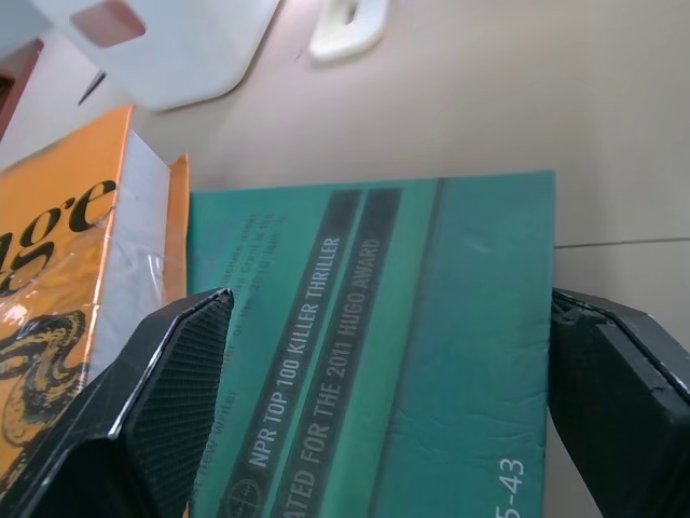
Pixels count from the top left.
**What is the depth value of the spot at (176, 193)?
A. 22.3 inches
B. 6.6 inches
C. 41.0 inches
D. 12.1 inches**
B. 6.6 inches

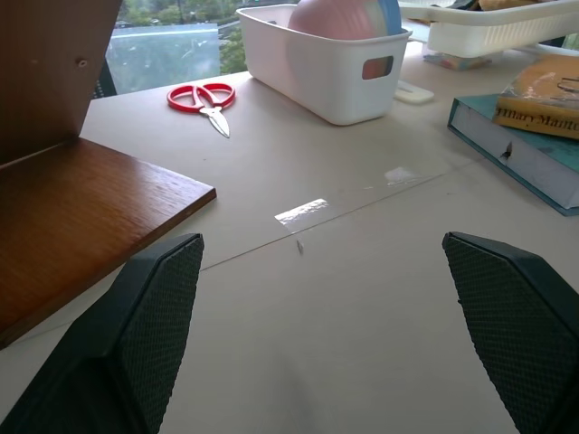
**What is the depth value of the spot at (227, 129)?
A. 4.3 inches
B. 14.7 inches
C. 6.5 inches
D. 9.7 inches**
B. 14.7 inches

